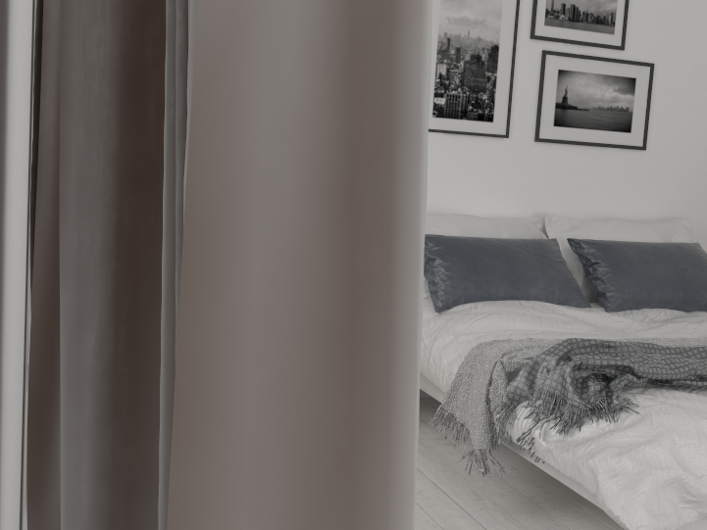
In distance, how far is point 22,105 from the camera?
3.54 ft

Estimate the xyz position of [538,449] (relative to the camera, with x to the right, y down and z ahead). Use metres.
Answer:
(0.58, 0.58, 2.73)

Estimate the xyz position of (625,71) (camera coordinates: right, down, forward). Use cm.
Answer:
(151, -108, 481)

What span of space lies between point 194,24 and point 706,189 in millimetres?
5246

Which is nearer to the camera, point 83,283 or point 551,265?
point 83,283

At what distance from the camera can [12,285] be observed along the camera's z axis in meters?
0.91

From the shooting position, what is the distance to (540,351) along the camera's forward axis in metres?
3.02

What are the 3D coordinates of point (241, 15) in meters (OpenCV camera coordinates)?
(-0.03, -0.07, 0.25)

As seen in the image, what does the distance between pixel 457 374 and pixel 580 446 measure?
79 centimetres

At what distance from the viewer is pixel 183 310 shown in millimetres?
254

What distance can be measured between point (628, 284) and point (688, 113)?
140 cm

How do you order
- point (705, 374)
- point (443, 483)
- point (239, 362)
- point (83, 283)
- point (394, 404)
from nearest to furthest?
point (239, 362) < point (394, 404) < point (83, 283) < point (705, 374) < point (443, 483)

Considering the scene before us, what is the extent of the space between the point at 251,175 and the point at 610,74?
485cm

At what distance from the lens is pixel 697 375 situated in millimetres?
2919

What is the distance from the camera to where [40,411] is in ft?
5.45

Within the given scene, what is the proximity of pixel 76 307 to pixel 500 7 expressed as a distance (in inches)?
164

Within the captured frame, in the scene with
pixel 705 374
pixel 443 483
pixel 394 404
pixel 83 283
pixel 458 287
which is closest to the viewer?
pixel 394 404

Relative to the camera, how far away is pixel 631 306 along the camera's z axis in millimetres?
4188

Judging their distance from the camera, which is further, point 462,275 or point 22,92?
point 462,275

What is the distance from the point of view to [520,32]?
4569mm

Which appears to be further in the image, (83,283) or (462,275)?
(462,275)

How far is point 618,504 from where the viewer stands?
2.25 metres

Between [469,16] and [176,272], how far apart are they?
419cm
